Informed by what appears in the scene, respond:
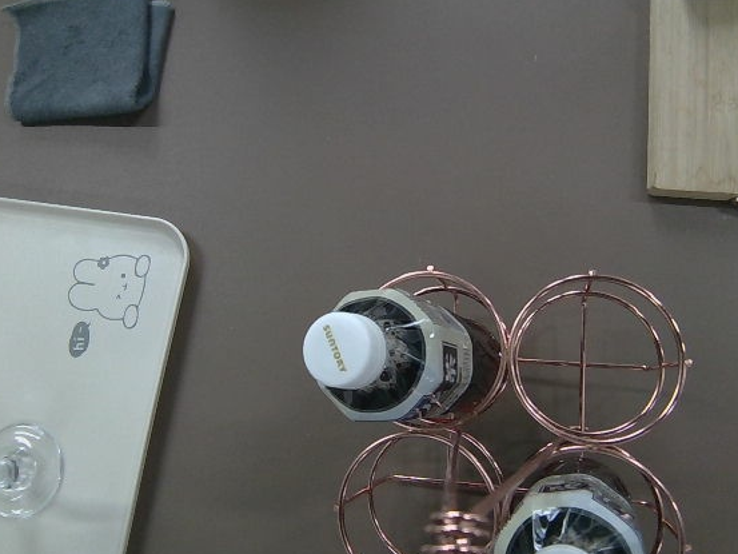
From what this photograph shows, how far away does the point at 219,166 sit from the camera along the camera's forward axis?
51.6 cm

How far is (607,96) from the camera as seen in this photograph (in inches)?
19.20

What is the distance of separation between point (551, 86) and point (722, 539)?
356 mm

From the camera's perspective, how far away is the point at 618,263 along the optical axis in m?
0.46

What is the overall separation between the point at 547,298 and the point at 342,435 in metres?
0.18

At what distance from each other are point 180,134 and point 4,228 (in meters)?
0.17

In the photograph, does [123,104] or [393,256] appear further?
[123,104]

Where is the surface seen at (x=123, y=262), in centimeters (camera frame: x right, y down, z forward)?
(-19.7, -1.2, 50.6)

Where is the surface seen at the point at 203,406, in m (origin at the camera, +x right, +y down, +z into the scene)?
(-0.126, 0.099, 0.476)

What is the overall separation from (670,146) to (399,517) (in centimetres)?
34.0

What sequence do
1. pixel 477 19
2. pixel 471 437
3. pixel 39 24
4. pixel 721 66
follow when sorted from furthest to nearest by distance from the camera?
pixel 39 24, pixel 477 19, pixel 721 66, pixel 471 437

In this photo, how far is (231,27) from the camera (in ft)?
1.78

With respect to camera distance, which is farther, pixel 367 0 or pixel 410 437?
pixel 367 0

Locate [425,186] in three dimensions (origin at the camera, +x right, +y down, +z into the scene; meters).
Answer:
(0.044, -0.072, 0.491)

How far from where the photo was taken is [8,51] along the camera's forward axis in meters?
0.56

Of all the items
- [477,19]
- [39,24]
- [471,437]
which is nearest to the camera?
[471,437]

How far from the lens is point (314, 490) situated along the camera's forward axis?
453 mm

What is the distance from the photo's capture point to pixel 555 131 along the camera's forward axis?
487 millimetres

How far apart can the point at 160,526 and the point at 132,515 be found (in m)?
0.02

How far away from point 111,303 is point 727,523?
48.3 cm

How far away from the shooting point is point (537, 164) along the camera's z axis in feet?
1.59

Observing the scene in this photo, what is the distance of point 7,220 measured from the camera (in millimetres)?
526

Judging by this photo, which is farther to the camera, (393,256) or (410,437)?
(393,256)
